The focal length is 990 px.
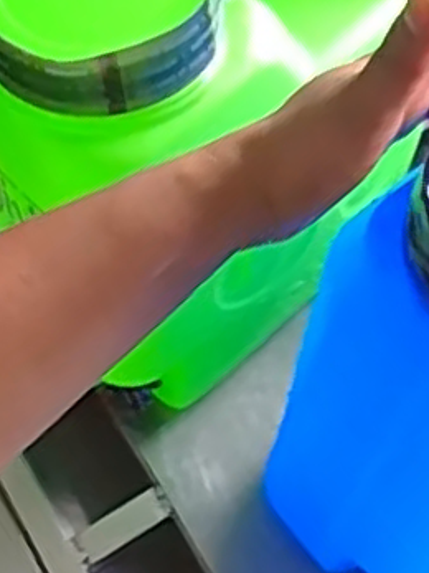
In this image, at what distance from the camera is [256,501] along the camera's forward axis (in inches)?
31.49

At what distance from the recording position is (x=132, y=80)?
44.7 cm

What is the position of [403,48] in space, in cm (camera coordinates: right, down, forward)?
(6.7, -8.5, 35.2)

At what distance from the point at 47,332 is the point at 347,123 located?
0.443 ft

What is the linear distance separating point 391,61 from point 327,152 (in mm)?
41

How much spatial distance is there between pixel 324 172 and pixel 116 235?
0.270ft

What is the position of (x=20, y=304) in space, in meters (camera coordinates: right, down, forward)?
(-0.070, 0.006, 0.353)

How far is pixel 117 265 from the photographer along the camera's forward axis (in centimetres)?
36.9

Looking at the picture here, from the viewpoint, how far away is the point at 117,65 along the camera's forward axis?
1.431 feet

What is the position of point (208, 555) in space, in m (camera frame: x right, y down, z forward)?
(-0.006, 0.200, 0.768)

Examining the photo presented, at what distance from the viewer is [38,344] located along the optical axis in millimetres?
360

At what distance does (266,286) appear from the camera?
2.228 ft

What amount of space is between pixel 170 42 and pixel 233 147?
77mm

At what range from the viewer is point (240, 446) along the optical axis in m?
0.815

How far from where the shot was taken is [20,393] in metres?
0.362

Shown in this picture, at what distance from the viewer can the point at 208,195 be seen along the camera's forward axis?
38.1cm
